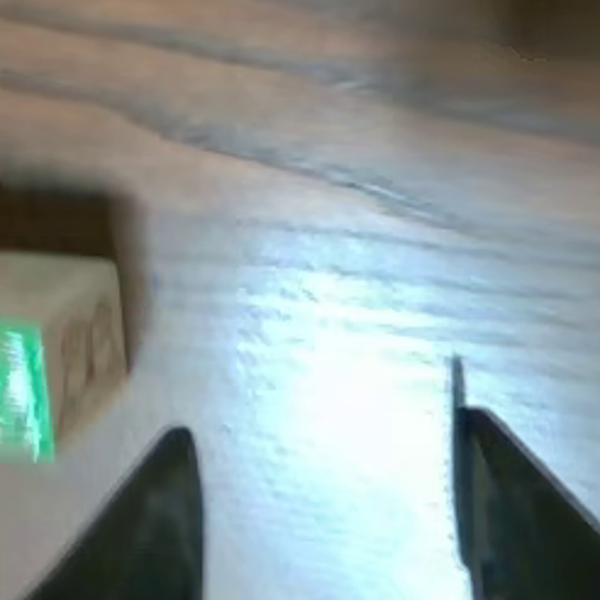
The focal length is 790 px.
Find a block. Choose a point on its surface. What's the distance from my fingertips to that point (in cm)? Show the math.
Where the fingertips would meet: pixel (305, 487), depth ≈ 9.5 cm
Block: pixel (13, 332), depth ≈ 14.0 cm
Forward = object depth - fingertip depth = 14.0 - 9.5 = 4.5 cm
Right of the fingertips ≈ -5.2 cm
Down from the fingertips ≈ -1.1 cm
Straight-line distance = √(forward² + right² + down²) = √(4.5² + (-5.2)² + (-1.1)²) = 7.0 cm
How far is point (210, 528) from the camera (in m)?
0.18
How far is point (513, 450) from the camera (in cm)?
8.1
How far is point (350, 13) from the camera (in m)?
0.14
